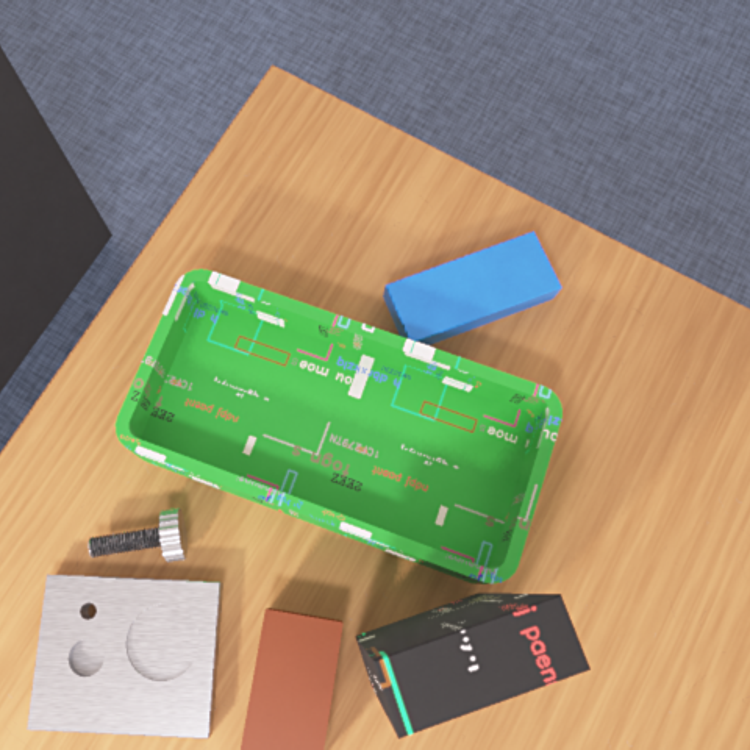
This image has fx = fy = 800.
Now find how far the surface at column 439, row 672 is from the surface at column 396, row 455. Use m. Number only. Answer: 0.188
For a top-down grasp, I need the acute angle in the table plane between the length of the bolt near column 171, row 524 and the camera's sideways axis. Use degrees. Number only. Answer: 10
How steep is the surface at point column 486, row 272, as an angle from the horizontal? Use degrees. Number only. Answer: 0
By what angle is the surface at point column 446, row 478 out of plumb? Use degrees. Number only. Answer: 90
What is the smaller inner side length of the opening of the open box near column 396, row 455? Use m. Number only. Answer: 0.097
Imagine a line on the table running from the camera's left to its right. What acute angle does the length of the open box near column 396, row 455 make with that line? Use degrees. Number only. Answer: 19
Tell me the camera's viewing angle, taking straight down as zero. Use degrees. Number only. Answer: 16
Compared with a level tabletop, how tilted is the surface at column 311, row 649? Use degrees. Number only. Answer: 0
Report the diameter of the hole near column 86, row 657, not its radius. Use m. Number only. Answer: 0.020
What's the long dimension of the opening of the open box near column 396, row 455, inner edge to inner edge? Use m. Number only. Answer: 0.214
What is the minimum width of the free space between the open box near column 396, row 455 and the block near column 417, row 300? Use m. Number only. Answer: 0.005
